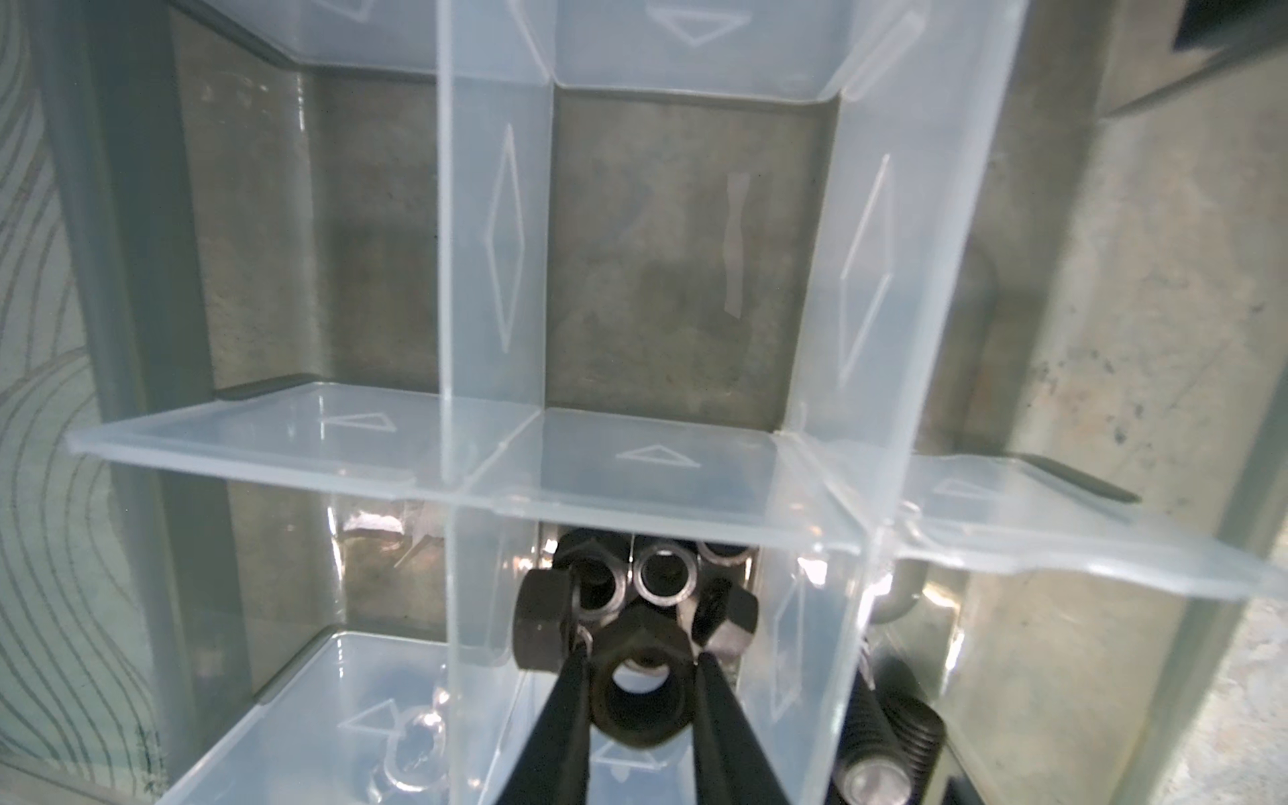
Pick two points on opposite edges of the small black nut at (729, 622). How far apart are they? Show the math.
Real size ≈ 1.7 cm
Endpoints: (696, 604), (753, 636)
Apparent size = √((753 − 696)² + (636 − 604)²) = 65 px
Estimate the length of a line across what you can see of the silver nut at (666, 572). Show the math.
Real size ≈ 1.7 cm
Endpoints: (632, 572), (697, 572)
Apparent size = 697 − 632 = 65 px
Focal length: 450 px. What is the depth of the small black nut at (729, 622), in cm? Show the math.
Depth = focal length × real size / apparent size = 450 × 1.7 / 65 = 11.8 cm
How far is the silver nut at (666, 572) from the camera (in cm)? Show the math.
Depth = focal length × real size / apparent size = 450 × 1.7 / 65 = 11.8 cm
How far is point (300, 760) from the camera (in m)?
0.103
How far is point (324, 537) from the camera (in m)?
0.133
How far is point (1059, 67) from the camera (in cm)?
9.9
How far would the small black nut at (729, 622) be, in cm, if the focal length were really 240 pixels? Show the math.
Depth = focal length × real size / apparent size = 240 × 1.7 / 65 = 6.3 cm
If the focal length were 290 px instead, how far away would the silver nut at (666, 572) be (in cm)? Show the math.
Depth = focal length × real size / apparent size = 290 × 1.7 / 65 = 7.6 cm
